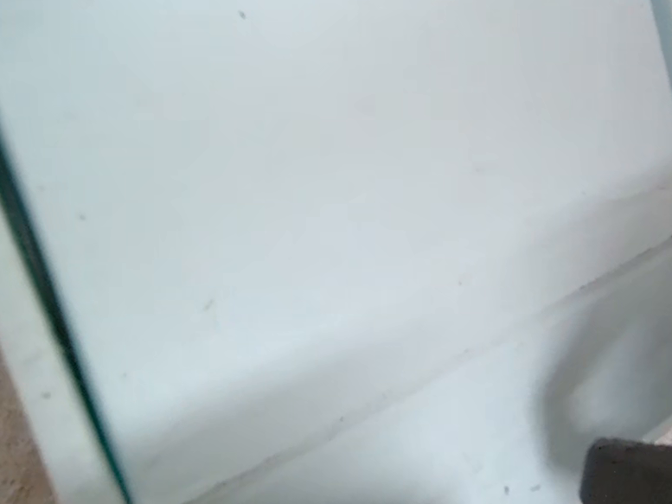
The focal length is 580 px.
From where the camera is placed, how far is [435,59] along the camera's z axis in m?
0.109

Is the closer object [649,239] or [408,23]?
[408,23]

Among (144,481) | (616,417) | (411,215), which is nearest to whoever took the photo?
(144,481)

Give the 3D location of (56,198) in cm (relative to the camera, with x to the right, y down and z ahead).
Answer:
(-3.7, -0.6, 7.5)

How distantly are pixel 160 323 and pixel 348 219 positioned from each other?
0.113 ft

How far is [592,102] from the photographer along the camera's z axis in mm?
129

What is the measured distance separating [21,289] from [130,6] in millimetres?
40

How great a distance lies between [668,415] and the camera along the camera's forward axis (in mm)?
136

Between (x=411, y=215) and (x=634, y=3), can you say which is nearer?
(x=411, y=215)

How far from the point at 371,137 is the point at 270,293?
31 mm

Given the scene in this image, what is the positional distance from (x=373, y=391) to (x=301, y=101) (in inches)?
1.82

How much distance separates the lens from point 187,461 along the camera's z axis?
81mm

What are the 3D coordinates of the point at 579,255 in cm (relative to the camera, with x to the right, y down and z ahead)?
(5.1, 0.1, 12.3)

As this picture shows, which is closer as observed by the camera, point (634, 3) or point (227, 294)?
point (227, 294)

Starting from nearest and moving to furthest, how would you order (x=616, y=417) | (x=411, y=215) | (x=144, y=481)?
(x=144, y=481), (x=411, y=215), (x=616, y=417)

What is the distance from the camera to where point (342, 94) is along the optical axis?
98mm

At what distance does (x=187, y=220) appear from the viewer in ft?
0.275

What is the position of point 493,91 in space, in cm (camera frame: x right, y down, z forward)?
(3.0, -2.9, 11.5)

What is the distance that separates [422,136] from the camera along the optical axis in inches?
4.16

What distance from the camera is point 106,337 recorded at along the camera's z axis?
0.077 metres

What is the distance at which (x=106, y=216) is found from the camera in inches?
3.09
